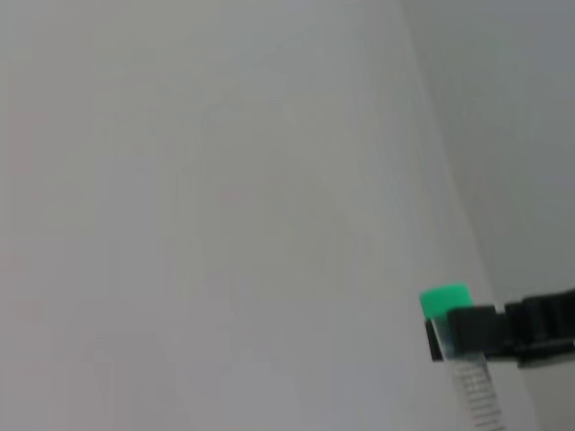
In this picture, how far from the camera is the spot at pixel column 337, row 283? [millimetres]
673 millimetres
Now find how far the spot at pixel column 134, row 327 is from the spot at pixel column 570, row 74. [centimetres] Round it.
74 centimetres
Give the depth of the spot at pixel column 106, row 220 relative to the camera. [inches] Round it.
19 inches
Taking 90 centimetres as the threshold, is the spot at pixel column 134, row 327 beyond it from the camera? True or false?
false
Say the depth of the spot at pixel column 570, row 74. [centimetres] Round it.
89 centimetres
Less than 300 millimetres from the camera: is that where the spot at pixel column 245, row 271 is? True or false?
false
